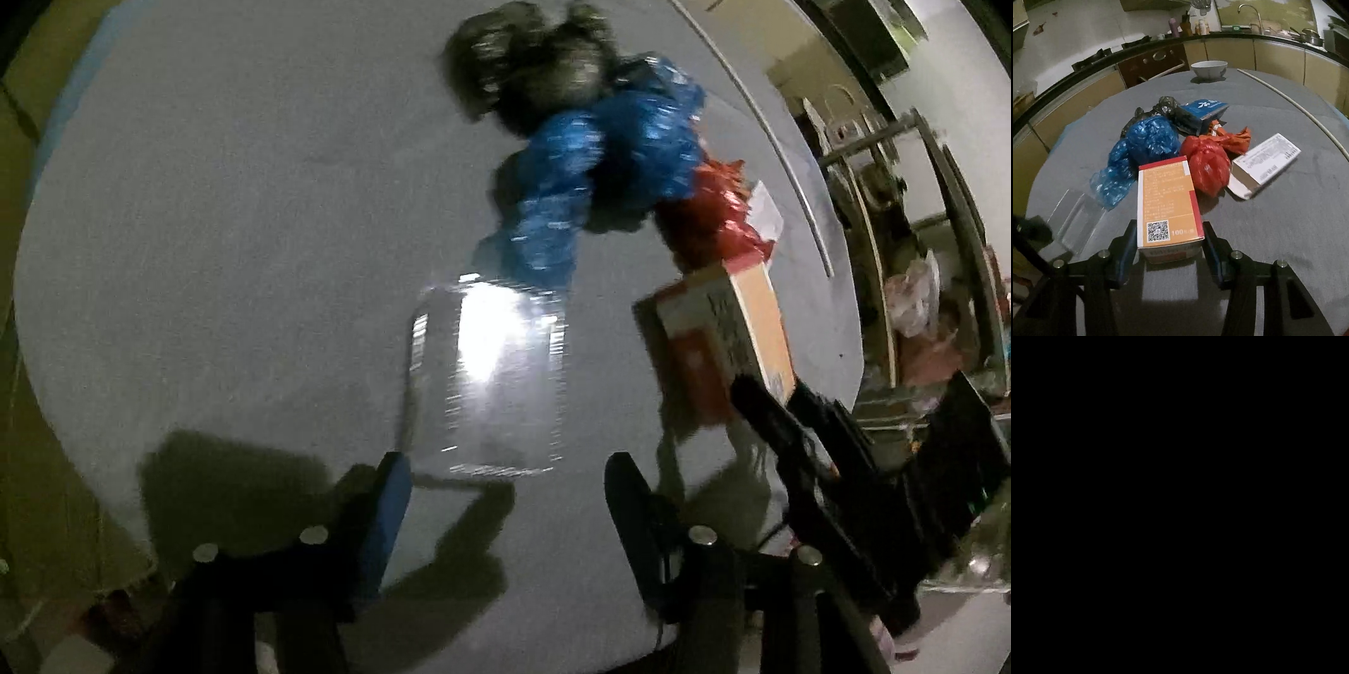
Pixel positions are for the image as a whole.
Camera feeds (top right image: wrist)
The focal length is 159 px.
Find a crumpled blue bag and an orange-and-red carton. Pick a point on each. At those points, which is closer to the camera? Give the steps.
Crumpled blue bag: pixel (1137, 152), depth ≈ 18.4 cm
Orange-and-red carton: pixel (1168, 204), depth ≈ 11.2 cm
Compare the depths: 11.2 < 18.4
Closer: orange-and-red carton
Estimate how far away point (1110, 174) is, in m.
0.202
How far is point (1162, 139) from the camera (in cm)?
17.8
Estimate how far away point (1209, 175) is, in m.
0.140
